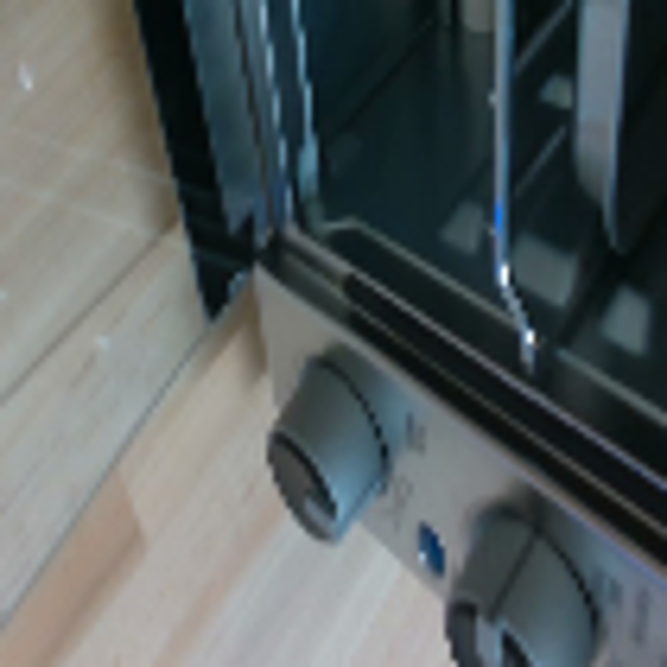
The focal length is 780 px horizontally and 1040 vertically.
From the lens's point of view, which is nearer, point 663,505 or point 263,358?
point 663,505

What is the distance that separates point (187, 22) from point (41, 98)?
0.129 ft

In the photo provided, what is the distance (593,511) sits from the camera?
0.18 metres

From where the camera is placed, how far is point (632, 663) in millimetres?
192

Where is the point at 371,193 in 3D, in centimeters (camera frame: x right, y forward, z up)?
(1.1, 23.3, 3.1)

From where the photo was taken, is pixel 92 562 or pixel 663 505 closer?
pixel 663 505

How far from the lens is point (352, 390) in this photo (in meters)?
0.23

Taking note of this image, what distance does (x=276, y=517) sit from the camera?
340 mm

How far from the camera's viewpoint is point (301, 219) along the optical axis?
0.763 feet

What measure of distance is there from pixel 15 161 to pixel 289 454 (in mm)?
95

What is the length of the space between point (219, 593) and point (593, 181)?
20.1 cm

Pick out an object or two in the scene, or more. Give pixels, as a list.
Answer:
- silvery bar [505,187]

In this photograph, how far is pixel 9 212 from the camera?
19.6cm

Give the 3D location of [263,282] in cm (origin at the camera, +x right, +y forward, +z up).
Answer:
(-2.2, 24.1, 1.2)

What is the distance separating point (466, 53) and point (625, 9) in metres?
0.10

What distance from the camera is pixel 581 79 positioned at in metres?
0.18

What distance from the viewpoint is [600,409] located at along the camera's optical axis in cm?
18.5
